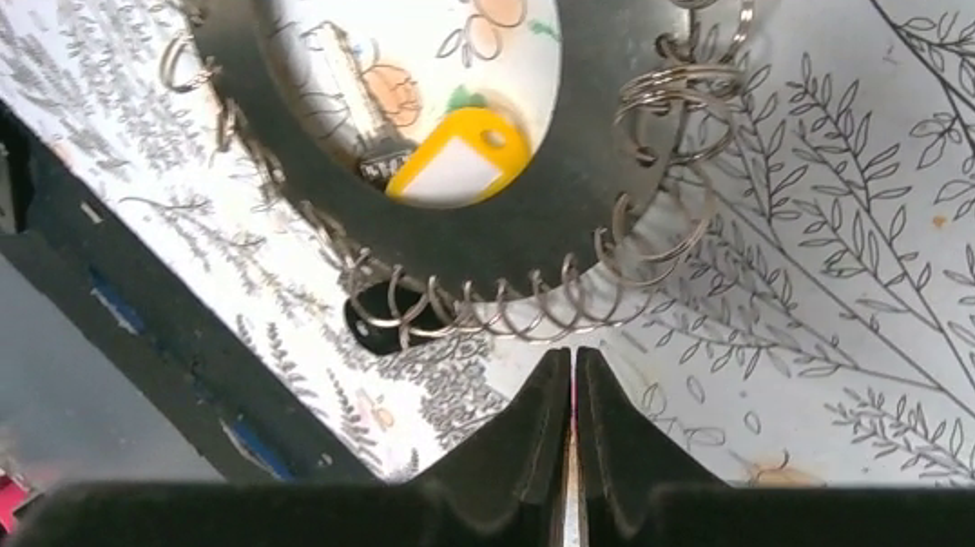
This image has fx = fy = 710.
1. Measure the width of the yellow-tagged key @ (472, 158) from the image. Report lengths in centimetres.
About 2.0 centimetres
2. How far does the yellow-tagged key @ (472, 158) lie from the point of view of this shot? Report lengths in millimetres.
About 169 millimetres
